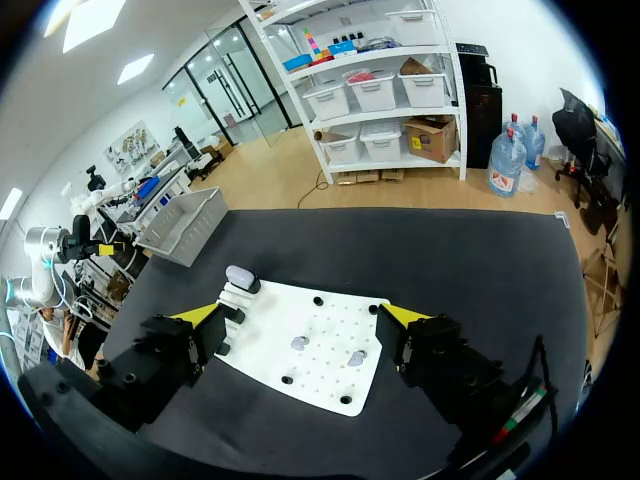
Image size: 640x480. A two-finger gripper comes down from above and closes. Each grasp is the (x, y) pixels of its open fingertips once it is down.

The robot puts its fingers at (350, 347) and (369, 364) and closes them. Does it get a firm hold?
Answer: Yes

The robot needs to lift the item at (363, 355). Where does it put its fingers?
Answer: [[349, 344], [370, 368]]

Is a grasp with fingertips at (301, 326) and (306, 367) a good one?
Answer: Yes

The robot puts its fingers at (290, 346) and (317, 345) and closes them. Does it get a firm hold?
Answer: Yes

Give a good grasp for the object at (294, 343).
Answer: [[286, 351], [321, 340]]

